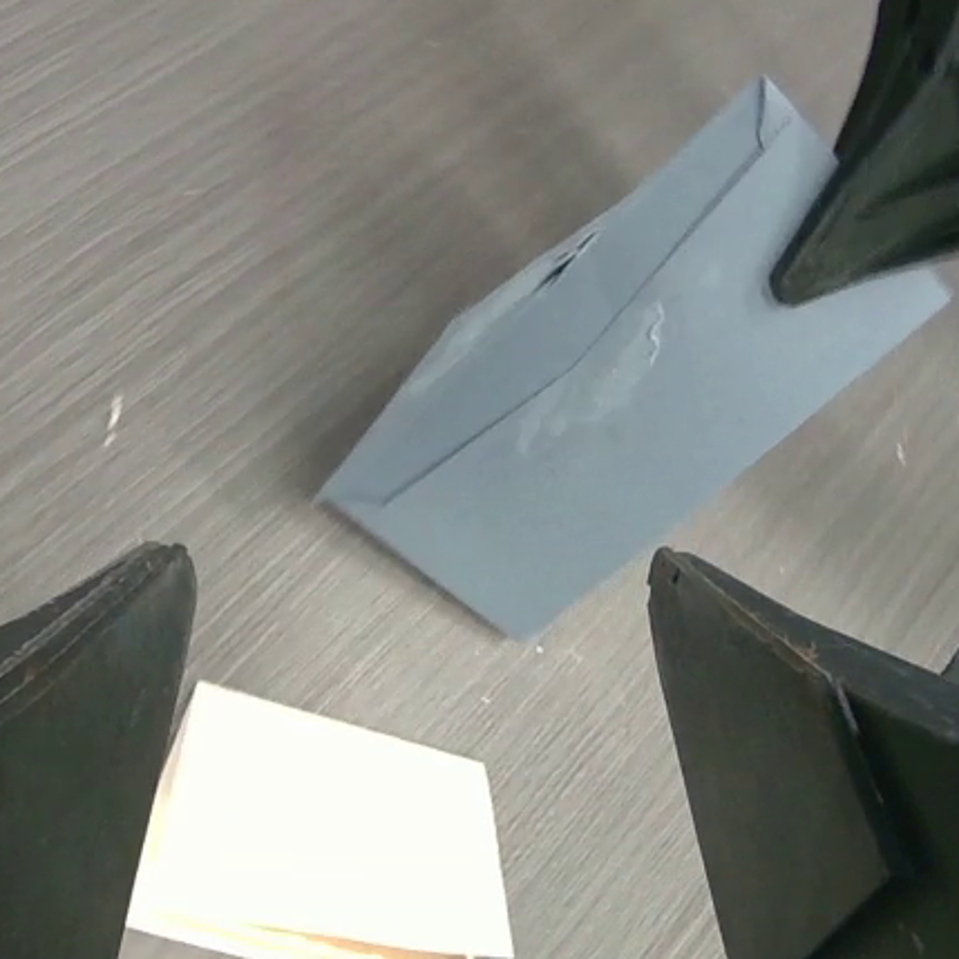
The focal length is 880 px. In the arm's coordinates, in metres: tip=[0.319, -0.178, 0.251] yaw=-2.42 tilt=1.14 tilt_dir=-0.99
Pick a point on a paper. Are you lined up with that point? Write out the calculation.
Paper: pixel (318, 846)
Going straight down, the gripper lands at: (256, 625)
Error right in the picture ≈ 0.021 m
Error up in the picture ≈ -0.081 m
Picture right, in the arm's axes = (cos(yaw), sin(yaw)) = (cos(-2.42), sin(-2.42)) = (-0.751, -0.661)
Picture up, in the arm's axes = (-sin(yaw), cos(yaw)) = (0.661, -0.751)
Move = error right · picture right + error up · picture up = 0.021 · (-0.751, -0.661) + (-0.081) · (0.661, -0.751) = (-0.069, 0.047) m
Goal = tip + move = (0.319, -0.178) + (-0.069, 0.047) = (0.250, -0.131) m
Distance to move = √((-0.069)² + 0.047²) = 0.083 m
Lined up (within 0.02 m)? 0.083 ≥ 0.02, so no
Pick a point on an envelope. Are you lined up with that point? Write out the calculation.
Envelope: pixel (611, 387)
Going straight down, the gripper lands at: (256, 625)
Error right in the picture ≈ 0.110 m
Error up in the picture ≈ 0.081 m
Picture right, in the arm's axes = (cos(yaw), sin(yaw)) = (cos(-2.42), sin(-2.42)) = (-0.751, -0.661)
Picture up, in the arm's axes = (-sin(yaw), cos(yaw)) = (0.661, -0.751)
Move = error right · picture right + error up · picture up = 0.110 · (-0.751, -0.661) + 0.081 · (0.661, -0.751) = (-0.029, -0.134) m
Goal = tip + move = (0.319, -0.178) + (-0.029, -0.134) = (0.290, -0.312) m
Distance to move = √((-0.029)² + (-0.134)²) = 0.137 m
Lined up (within 0.02 m)? 0.137 ≥ 0.02, so no
